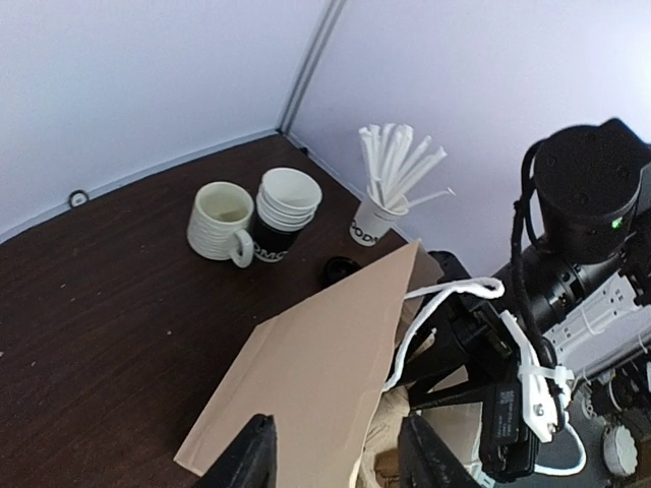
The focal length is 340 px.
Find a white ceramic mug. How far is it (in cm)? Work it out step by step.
Position in the image: (222, 210)
Edges: (216, 260), (234, 184)
Size in pixels = √((234 - 216)² + (260 - 184)²) = 78 px
True size ≈ 12.4 cm
Distance = focal length × true size / size in pixels = 340 × 12.4 / 78 = 54.1 cm
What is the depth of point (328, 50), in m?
0.709
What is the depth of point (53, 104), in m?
0.342
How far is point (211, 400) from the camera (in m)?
0.359
